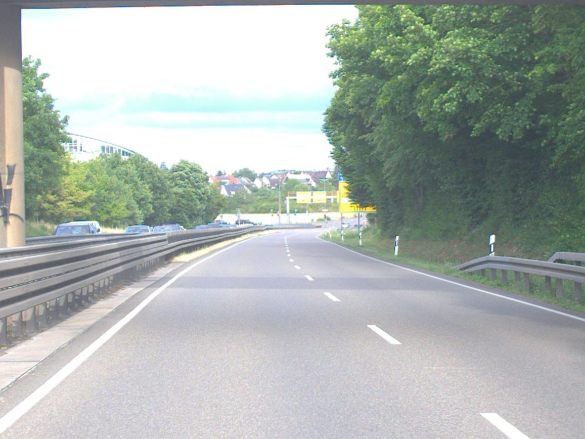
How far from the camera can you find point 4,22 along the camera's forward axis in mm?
24053

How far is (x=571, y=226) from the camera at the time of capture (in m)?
54.7

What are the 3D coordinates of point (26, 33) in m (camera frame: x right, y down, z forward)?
(-4.12, -2.87, 26.82)

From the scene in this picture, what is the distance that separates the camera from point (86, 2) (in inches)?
1054

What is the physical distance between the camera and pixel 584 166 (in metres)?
60.6

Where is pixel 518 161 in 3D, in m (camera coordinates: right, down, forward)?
(9.47, -2.41, 72.69)

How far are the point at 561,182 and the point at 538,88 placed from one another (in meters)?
4.71

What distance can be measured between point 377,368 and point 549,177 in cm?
4806

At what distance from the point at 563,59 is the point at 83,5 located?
28.4 m

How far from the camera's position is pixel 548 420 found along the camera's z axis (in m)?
13.1

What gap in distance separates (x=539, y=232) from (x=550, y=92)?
1135cm

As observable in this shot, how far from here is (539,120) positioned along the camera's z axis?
54176 millimetres

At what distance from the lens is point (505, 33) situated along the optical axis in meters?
55.4

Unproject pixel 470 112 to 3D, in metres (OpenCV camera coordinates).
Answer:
(6.84, -4.10, 66.51)

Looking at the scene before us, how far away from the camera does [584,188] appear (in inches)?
2331

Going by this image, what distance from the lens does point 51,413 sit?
43.6ft
